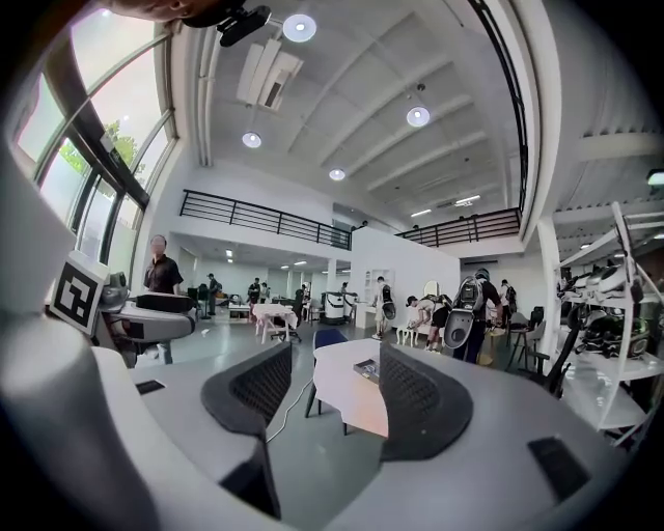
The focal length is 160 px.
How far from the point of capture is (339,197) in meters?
6.18

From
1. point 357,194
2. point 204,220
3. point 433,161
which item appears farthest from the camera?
point 357,194

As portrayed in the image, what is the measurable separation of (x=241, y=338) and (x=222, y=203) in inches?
146.64

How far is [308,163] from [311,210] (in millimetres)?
1955

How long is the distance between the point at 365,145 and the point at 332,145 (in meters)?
1.15

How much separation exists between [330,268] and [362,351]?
4.59 meters

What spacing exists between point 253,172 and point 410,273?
576.2cm

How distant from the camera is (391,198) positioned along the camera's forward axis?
7.22m

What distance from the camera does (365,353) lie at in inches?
45.19

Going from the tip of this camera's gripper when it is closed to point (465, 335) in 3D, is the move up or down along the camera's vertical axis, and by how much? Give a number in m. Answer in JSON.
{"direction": "down", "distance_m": 0.662}

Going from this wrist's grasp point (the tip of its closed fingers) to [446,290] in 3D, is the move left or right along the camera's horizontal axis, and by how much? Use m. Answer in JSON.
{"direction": "right", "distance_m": 2.711}

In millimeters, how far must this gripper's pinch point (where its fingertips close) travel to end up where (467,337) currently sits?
1932

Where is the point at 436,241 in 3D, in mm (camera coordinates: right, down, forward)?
(3538, -931, 4828)

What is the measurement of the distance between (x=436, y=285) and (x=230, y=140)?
293.97 inches

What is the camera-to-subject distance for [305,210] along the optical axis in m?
5.38

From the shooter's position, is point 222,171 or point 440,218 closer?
point 222,171

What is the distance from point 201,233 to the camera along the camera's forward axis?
342.8 cm

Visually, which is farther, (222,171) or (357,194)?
(357,194)

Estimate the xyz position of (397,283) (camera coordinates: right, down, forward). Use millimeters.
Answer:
(1854, 455, 4346)

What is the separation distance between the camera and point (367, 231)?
5.46 m

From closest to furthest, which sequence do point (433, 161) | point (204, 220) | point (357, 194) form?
point (204, 220), point (433, 161), point (357, 194)

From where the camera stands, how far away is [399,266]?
14.258ft

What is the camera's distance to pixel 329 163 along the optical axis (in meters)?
5.53

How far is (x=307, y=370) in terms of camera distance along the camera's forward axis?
1.97m

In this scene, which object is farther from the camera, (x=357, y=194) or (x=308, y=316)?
(x=357, y=194)

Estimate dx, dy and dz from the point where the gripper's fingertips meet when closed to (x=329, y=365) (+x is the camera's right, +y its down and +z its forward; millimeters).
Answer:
(-23, 605, 851)

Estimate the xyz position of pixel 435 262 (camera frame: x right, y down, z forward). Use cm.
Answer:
(257.7, -13.0, 358.8)
